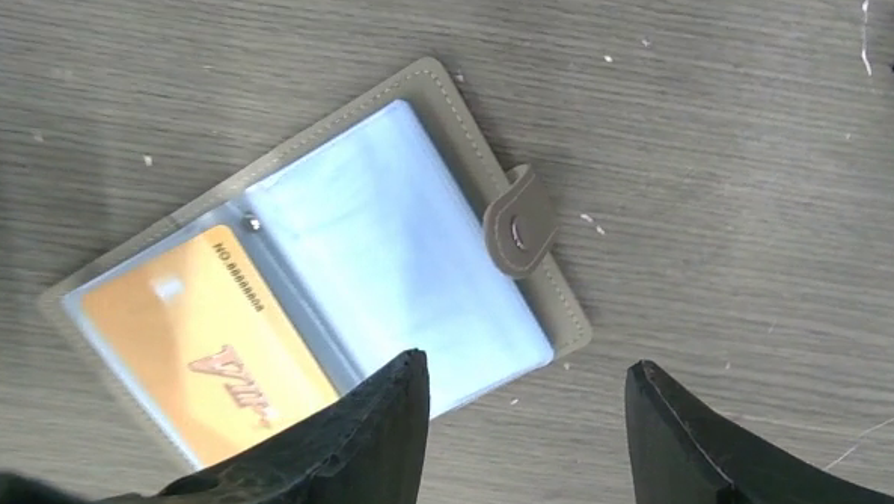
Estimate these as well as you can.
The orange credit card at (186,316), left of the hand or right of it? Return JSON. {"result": "left"}
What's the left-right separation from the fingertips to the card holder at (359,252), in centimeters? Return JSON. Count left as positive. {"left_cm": 5.4}
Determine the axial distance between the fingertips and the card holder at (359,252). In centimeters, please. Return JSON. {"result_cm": 6.0}
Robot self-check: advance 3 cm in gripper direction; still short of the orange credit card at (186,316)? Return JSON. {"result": true}
